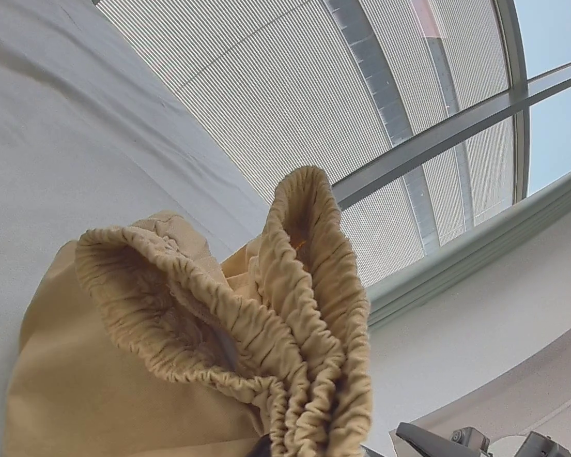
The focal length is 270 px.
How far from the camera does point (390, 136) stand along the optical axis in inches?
55.03

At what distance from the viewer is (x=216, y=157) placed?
91.7 cm

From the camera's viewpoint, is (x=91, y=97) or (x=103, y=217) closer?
(x=103, y=217)

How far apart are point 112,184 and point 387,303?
1.83 meters

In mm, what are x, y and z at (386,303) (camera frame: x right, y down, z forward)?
(723, 512, 1777)

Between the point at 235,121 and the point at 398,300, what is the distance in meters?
1.54

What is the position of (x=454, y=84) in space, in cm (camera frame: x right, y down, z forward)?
(88.4, -83.5, 126.6)

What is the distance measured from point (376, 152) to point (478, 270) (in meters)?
1.29

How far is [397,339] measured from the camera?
180.9cm

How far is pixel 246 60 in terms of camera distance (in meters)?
1.06

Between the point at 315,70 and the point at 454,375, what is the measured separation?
6.526 feet

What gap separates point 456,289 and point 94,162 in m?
2.24

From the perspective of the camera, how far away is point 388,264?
5.764ft

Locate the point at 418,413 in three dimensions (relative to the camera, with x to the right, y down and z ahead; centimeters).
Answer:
(92.2, 122.2, 139.7)

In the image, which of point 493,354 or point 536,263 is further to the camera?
point 536,263

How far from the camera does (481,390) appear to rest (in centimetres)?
133.9

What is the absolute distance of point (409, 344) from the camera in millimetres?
1741

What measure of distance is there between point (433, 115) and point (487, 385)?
1.77 m

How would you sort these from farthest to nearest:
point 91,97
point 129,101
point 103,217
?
point 129,101
point 91,97
point 103,217

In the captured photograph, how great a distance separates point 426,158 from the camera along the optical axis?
1.34 m

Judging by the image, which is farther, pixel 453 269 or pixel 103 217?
pixel 453 269

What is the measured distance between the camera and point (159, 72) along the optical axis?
100.1cm

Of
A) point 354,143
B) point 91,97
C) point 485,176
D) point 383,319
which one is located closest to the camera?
point 91,97
